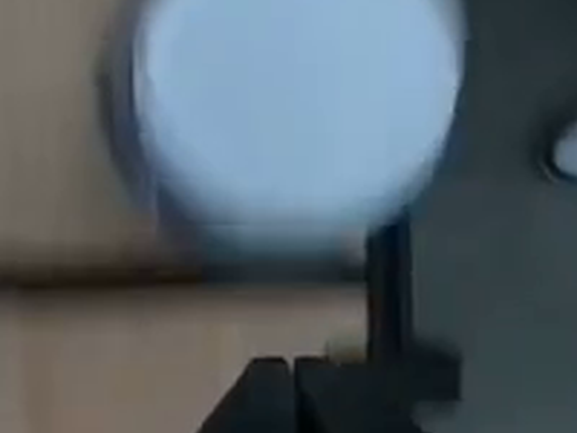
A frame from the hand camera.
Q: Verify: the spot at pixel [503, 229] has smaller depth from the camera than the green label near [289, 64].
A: no
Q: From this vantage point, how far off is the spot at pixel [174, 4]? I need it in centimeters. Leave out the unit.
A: 17.1
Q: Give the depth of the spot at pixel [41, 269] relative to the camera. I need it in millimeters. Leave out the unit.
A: 255
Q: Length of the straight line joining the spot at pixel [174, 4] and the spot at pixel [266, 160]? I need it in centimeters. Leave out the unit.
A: 3.3
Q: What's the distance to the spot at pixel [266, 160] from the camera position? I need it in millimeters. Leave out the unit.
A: 174
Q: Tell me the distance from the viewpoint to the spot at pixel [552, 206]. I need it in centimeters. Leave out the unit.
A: 117.4
